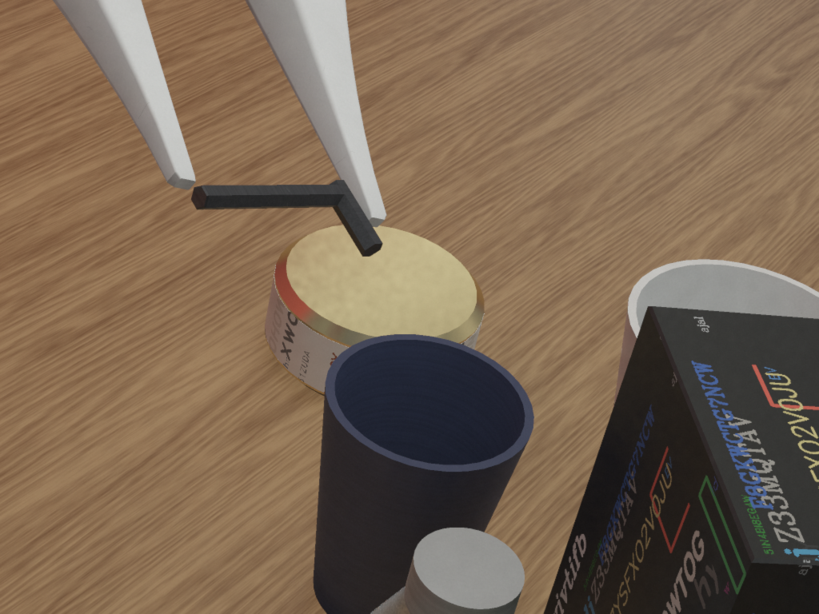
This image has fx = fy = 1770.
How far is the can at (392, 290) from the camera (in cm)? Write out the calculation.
Physical size ≈ 8.5 cm
Endpoints: (264, 331), (464, 268)
Size in the image = √((464 - 264)² + (331 - 268)²) = 210 px
Distance = focal length × physical size / size in the image = 1770 × 8.5 / 210 = 71.6 cm
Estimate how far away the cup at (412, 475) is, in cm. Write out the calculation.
Physical size ≈ 6.0 cm
Endpoints: (320, 470), (508, 482)
Size in the image = √((508 - 320)² + (482 - 470)²) = 188 px
Distance = focal length × physical size / size in the image = 1770 × 6.0 / 188 = 56.5 cm
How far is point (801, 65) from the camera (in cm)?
102.0
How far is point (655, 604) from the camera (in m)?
0.464
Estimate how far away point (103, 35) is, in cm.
42.0
